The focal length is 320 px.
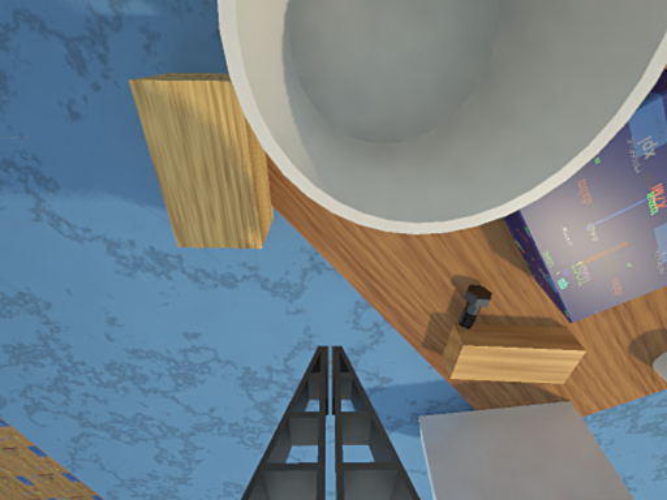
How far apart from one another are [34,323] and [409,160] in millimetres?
252

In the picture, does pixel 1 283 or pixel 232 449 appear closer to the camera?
pixel 1 283

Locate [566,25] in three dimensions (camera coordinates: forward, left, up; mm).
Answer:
(81, -58, 56)

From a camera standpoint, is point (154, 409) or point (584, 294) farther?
point (154, 409)

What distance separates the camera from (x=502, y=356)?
0.619 ft

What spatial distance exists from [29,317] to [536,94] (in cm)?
28.8

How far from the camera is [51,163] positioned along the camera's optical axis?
152 millimetres

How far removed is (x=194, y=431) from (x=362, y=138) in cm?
27.8

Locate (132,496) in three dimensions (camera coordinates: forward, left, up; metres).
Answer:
(0.349, 0.217, -0.266)

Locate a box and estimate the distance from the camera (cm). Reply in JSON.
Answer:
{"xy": [603, 220], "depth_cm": 12.2}

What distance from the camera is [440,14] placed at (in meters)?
0.114

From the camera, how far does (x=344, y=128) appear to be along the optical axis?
13.5 centimetres

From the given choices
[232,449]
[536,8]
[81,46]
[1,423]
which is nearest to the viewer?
[536,8]

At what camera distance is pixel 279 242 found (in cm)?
17.3

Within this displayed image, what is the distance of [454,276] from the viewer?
0.180 meters

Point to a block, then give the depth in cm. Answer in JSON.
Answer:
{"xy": [205, 159], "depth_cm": 11.9}

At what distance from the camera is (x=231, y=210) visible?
130 millimetres

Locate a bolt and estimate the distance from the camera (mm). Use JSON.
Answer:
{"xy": [472, 307], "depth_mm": 180}

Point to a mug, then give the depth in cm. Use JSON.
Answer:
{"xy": [438, 98], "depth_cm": 12.8}

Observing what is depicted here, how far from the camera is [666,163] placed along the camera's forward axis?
0.361ft

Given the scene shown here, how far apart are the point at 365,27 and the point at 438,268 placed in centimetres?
11.8
